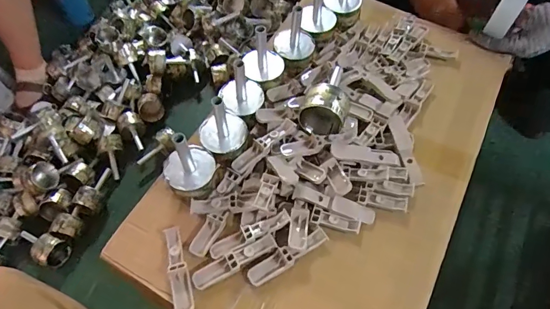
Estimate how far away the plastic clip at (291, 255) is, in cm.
45.2
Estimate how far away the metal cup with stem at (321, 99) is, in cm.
53.9
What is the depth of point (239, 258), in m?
0.44
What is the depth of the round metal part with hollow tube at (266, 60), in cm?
55.0
